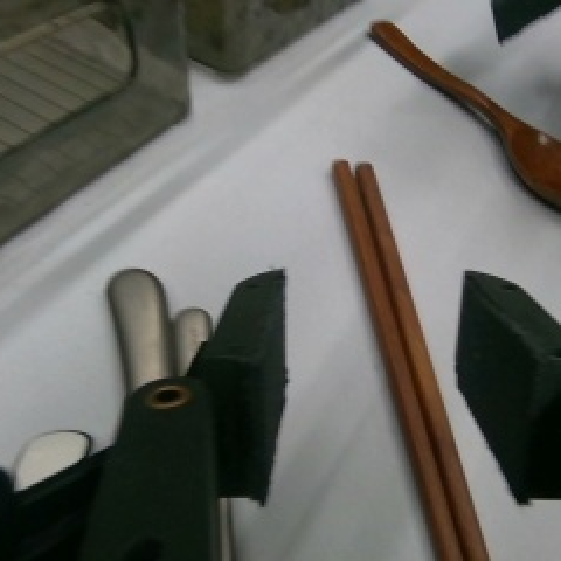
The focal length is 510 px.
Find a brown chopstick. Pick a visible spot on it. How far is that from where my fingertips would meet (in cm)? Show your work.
Where the fingertips would meet: pixel (375, 309), depth ≈ 11.2 cm
Brown chopstick: pixel (454, 529), depth ≈ 13.5 cm
Forward = object depth − fingertip depth = 13.5 − 11.2 = 2.3 cm
Right of the fingertips ≈ 2.3 cm
Down from the fingertips ≈ 6.1 cm
Distance = √(forward² + right² + down²) = √(2.3² + 2.3² + 6.1²) = 6.9 cm
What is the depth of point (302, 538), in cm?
13.2
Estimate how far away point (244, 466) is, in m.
0.075
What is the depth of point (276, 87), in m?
0.255
